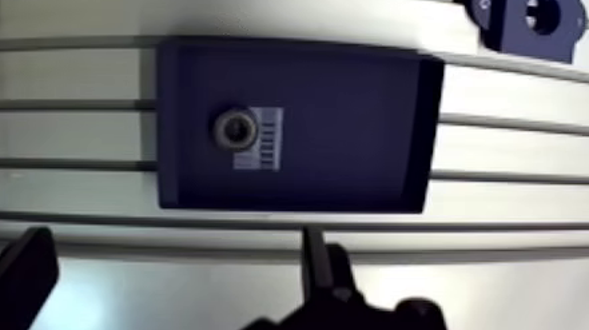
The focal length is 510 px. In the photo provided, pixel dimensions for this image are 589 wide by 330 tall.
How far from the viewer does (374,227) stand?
0.443 m

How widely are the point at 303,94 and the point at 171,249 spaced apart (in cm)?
17.3

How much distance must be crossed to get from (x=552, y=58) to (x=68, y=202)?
420mm

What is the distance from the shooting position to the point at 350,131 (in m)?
0.401

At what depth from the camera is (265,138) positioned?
39.5 cm

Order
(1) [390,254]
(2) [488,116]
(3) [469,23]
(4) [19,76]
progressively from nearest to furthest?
1. (4) [19,76]
2. (3) [469,23]
3. (2) [488,116]
4. (1) [390,254]

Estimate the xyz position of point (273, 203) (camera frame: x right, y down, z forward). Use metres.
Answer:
(-0.017, 0.031, 0.409)

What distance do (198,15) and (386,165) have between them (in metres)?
0.189

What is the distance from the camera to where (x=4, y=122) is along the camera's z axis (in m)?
0.372

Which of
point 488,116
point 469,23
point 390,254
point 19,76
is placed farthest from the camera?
point 390,254

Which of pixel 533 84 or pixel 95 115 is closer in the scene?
pixel 95 115

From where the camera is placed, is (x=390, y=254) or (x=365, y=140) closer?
(x=365, y=140)

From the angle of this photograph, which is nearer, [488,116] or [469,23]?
[469,23]

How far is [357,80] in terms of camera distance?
15.27 inches

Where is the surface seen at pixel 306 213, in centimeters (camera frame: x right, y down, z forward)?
(1.0, 3.8, 40.9)

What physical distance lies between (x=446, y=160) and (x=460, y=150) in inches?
0.59

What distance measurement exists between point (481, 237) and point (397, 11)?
0.224 m

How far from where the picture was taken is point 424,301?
120 millimetres

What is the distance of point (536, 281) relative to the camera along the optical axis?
0.471 m

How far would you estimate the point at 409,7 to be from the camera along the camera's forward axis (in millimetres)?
378

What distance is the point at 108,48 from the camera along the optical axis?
0.364 m

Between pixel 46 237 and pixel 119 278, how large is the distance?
27.8 cm

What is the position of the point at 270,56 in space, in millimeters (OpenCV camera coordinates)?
(-17, -80, 374)
